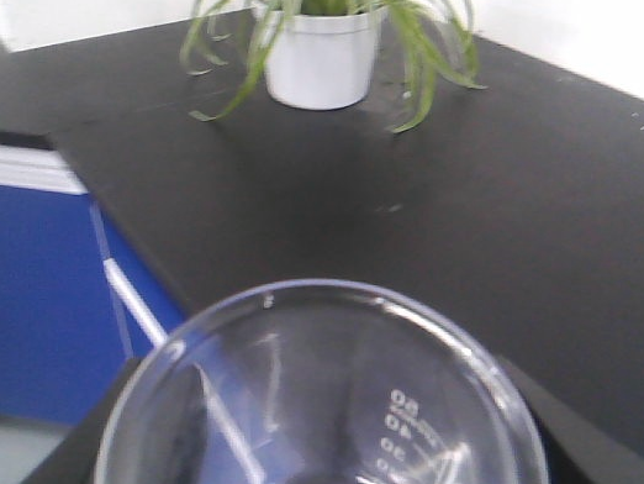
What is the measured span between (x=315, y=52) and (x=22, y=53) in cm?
48.3

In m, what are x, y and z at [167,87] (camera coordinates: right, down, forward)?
(-0.219, -0.219, 0.862)

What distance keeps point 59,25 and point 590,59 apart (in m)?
0.818

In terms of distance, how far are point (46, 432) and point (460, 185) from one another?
104.7 cm

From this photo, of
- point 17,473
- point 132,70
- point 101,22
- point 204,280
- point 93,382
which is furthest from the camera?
point 17,473

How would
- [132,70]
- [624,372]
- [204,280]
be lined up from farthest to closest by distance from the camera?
[132,70]
[204,280]
[624,372]

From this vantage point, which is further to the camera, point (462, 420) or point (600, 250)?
point (600, 250)

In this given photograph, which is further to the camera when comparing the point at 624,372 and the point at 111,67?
the point at 111,67

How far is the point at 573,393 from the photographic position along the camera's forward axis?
1.494 ft

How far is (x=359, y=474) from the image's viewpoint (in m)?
0.124

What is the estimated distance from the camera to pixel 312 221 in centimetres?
61.9

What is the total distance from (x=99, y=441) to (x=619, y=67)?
97.4 centimetres

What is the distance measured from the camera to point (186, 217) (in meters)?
0.617

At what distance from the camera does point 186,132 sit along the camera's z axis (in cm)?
76.1

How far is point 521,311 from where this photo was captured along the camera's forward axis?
52.5cm

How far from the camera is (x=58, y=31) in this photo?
37.82 inches

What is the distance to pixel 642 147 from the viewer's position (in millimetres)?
772

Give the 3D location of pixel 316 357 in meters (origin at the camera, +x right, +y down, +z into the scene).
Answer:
(-0.001, 0.023, 0.121)

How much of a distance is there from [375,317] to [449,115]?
749 millimetres

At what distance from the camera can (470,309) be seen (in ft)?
1.721

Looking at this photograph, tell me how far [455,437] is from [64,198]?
0.820 m

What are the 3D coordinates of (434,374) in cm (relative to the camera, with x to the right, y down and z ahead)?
(2.1, 2.4, 11.3)

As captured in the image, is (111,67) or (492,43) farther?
(492,43)
